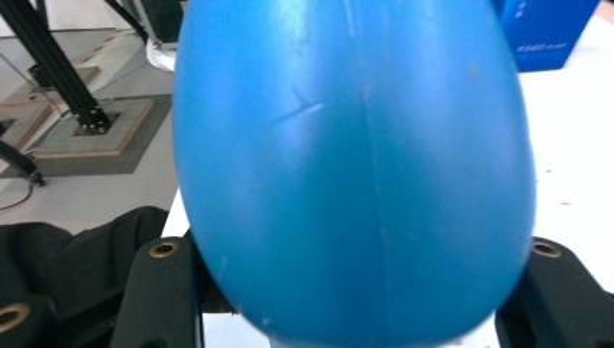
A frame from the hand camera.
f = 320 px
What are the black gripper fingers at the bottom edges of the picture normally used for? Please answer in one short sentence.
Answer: They are normally used for gripping and holding objects.
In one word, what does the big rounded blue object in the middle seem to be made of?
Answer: Plastic
Pixel x=380, y=129 is how far from the camera?
Answer: 4.9 centimeters
How far is the point at x=355, y=161 from me, looking through this camera?
Answer: 4.9 centimeters
What depth would a depth sensor at the camera report for pixel x=16, y=226?
Answer: 34.1 centimeters
Give the depth of pixel x=572, y=297 relative to the camera.
Answer: 6.2 centimeters
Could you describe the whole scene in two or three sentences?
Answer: A large, smooth, rounded blue object fills the middle of the view, with black gripper fingers on either side of it near the bottom. Behind it is a white surface with part of a blue box at the top right. On the left there is a grey floor with black stands on flat bases, and some dark fabric lower down.
